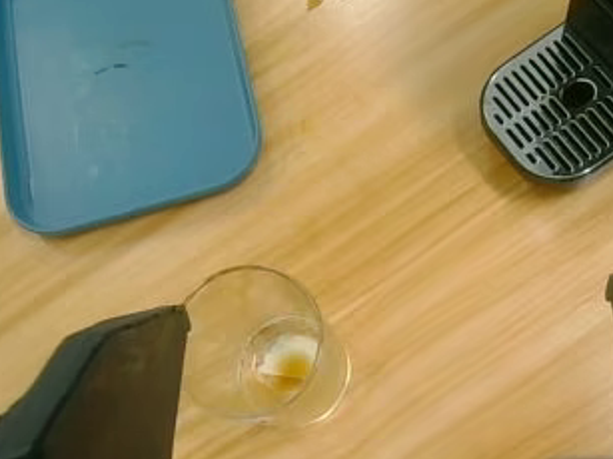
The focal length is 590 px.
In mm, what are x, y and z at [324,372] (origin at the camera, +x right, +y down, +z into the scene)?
(8, 72, 298)

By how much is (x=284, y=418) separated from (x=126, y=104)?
24.4cm

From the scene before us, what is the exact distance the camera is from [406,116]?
387 millimetres

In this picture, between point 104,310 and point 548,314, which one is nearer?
point 548,314

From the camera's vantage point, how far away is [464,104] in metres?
0.380

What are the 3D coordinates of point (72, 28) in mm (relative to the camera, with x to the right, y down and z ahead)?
(-159, -135, 477)

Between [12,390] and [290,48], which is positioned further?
[290,48]

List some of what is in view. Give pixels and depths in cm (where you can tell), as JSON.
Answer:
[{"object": "teal rectangular tray", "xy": [116, 58], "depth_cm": 45.7}, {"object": "small clear glass tumbler", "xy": [262, 352]}]

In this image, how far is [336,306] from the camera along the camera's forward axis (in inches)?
13.80

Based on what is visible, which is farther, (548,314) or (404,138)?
(404,138)

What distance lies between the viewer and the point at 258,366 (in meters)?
0.348

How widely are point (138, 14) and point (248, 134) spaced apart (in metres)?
0.129

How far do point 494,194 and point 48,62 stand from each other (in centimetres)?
32.1

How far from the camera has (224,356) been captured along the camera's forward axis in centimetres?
35.5

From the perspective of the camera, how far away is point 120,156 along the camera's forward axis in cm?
42.5

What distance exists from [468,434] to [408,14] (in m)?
0.273

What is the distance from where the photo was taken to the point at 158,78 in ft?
1.449

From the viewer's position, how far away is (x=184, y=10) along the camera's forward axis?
45.8 cm
